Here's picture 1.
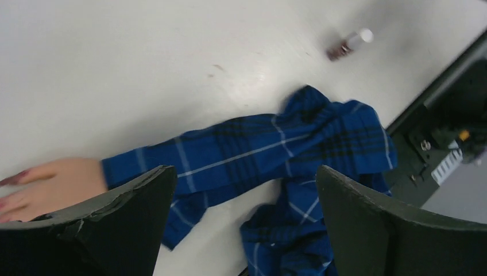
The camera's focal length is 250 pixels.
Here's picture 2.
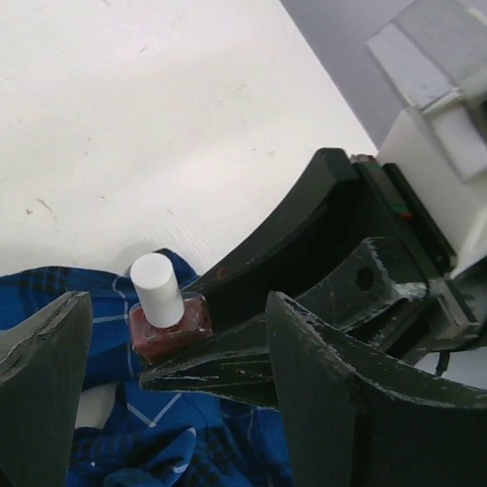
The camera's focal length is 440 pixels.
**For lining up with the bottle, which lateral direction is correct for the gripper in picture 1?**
Right

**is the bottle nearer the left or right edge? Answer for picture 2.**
Left

